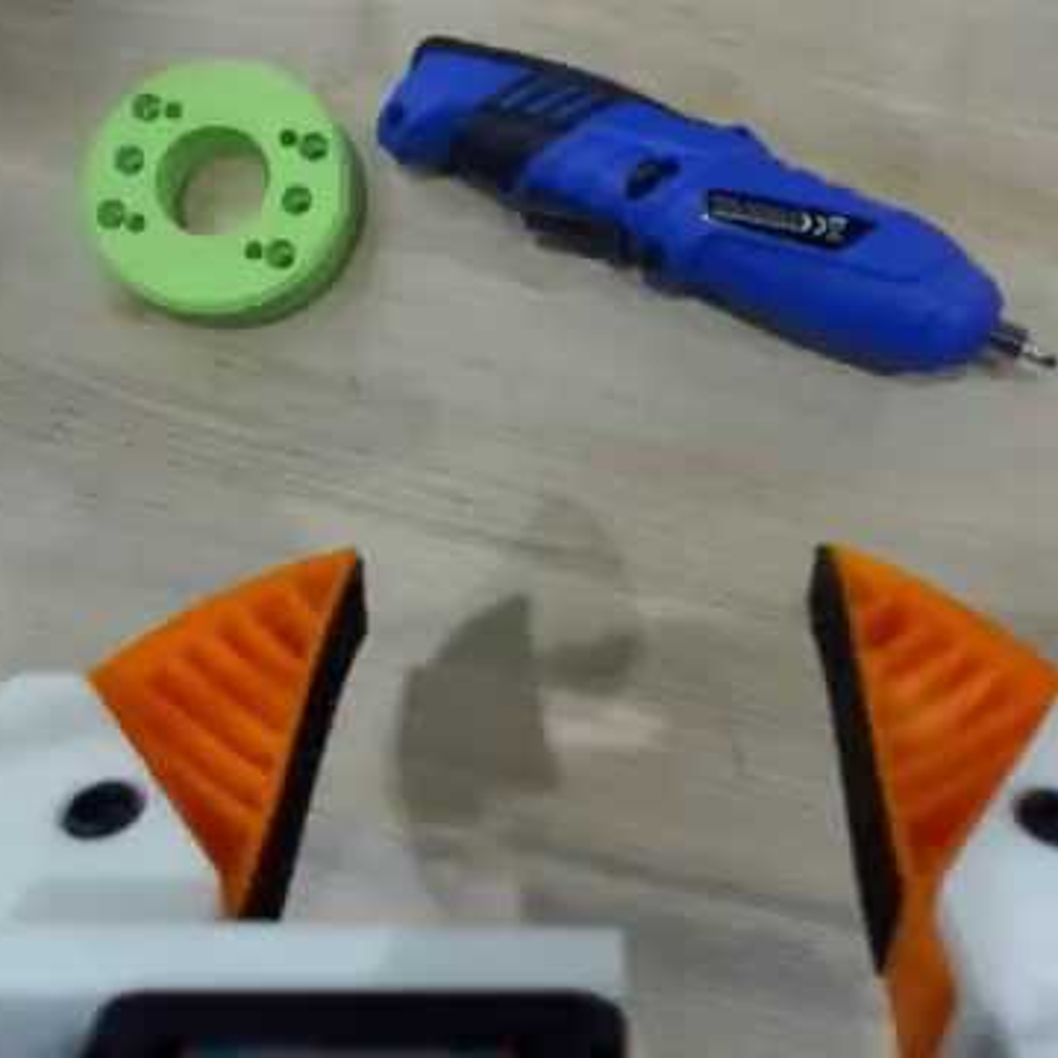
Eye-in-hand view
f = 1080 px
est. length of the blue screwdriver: 22.3 centimeters
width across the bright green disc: 9.0 centimeters
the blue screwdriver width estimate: 5.0 centimeters
